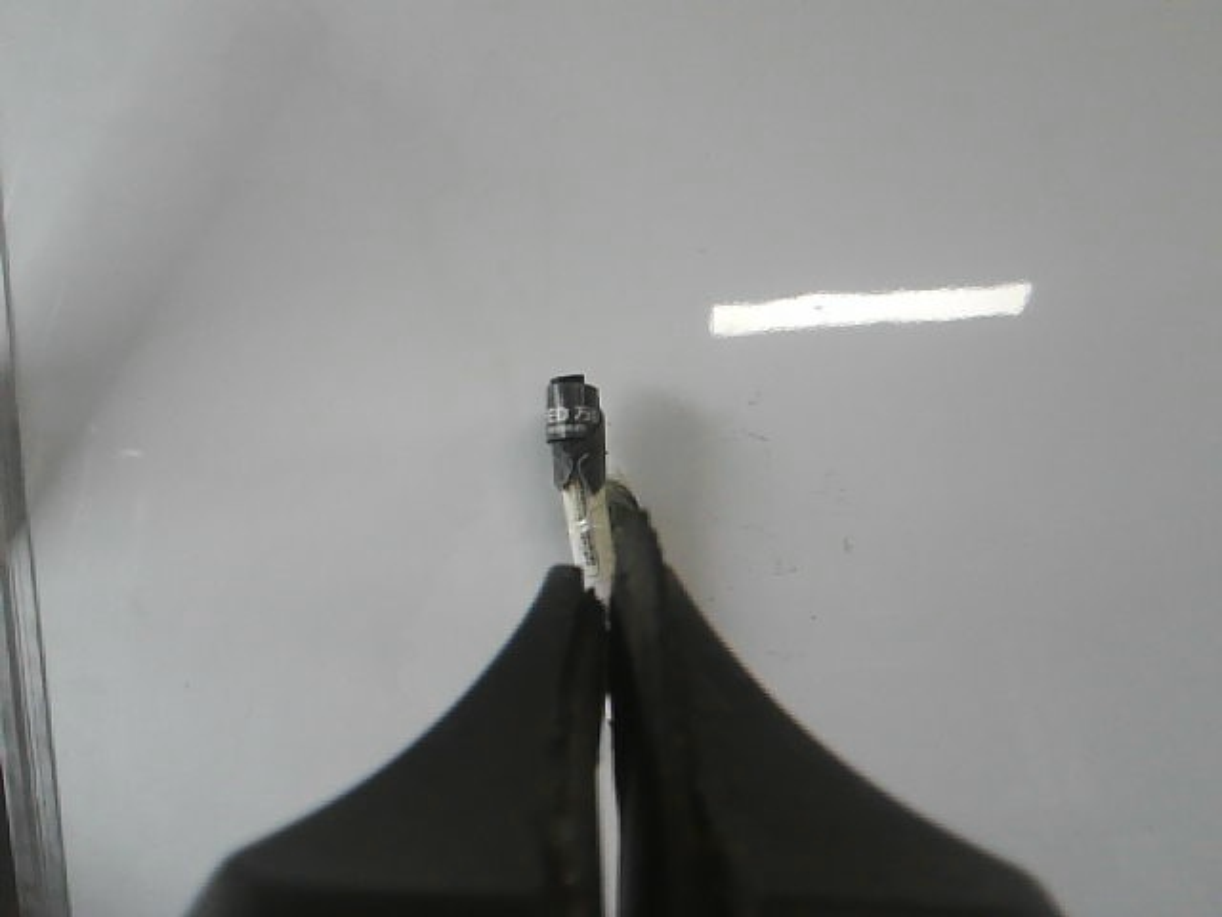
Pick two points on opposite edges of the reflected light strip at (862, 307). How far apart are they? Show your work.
True size: about 12.1 cm
Endpoints: (708, 319), (1030, 296)
Size in pixels = sqrt((1030 - 708)^2 + (319 - 296)^2) = 323 px
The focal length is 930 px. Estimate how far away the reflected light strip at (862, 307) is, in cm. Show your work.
Distance = focal length * true size / size in pixels = 930 * 12.1 / 323 = 34.8 cm
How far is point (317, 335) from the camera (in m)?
0.380
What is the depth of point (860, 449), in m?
0.362
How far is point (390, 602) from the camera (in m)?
0.380
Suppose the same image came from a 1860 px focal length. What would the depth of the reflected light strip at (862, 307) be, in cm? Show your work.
Distance = focal length * true size / size in pixels = 1860 * 12.1 / 323 = 69.7 cm
